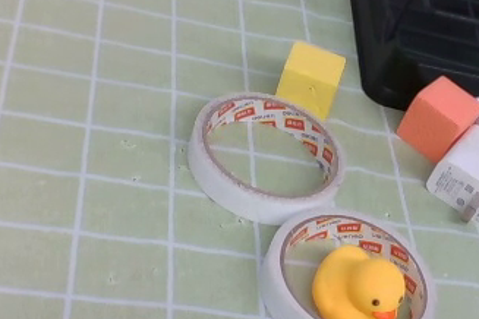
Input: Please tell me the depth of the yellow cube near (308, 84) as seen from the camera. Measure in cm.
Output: 54.4 cm
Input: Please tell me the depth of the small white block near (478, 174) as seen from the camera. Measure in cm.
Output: 54.1 cm
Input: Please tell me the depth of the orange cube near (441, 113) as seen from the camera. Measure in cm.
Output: 56.4 cm
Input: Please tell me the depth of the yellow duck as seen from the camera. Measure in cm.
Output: 44.5 cm
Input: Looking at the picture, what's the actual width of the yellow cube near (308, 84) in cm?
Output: 3.3 cm
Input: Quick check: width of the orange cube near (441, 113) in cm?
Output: 4.8 cm
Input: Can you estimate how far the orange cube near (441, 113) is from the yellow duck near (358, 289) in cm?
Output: 16.8 cm
